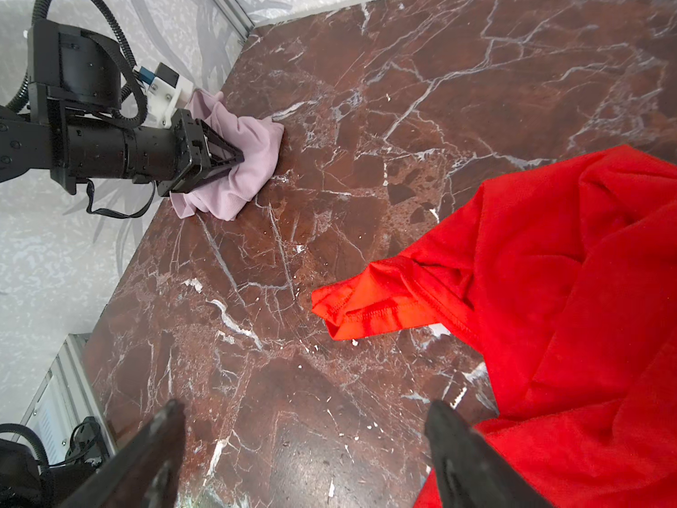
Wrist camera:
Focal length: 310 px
Relative to my fingers, the cloth located at 582,273 is on my right.
